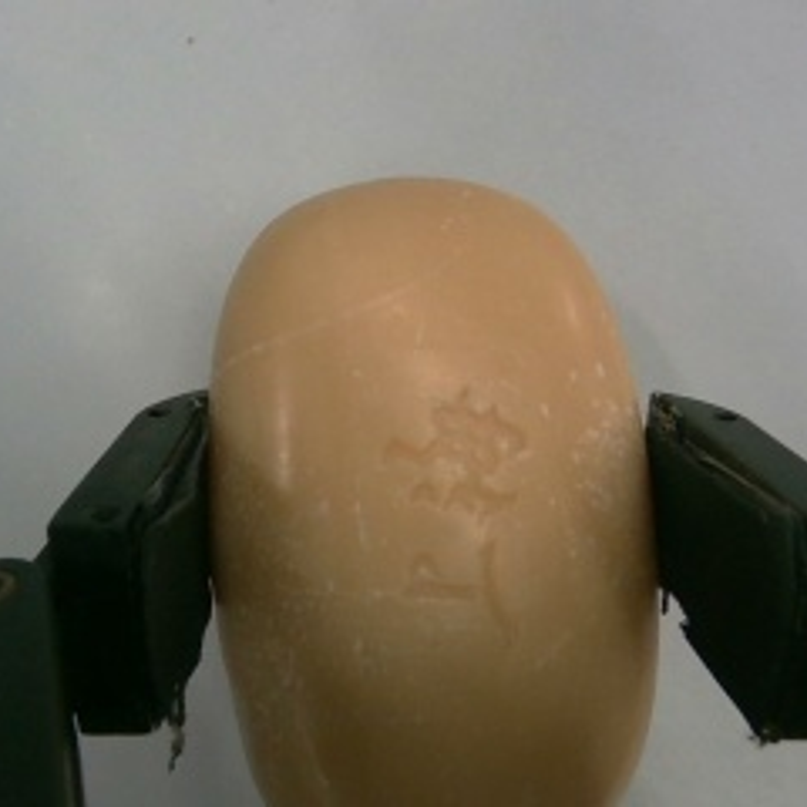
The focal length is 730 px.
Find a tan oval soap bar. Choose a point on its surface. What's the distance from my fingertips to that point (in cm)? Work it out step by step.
Where the fingertips would meet: at (429, 445), depth ≈ 11.2 cm
Tan oval soap bar: at (428, 495), depth ≈ 7.7 cm
Forward = object depth − fingertip depth = 7.7 − 11.2 = -3.5 cm
Right of the fingertips ≈ -0.3 cm
Down from the fingertips ≈ 0.3 cm
Distance = √(forward² + right² + down²) = √((-3.5)² + (-0.3)² + 0.3²) = 3.5 cm
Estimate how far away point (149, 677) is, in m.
0.070
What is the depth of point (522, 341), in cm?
8.4
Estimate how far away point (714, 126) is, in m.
0.157
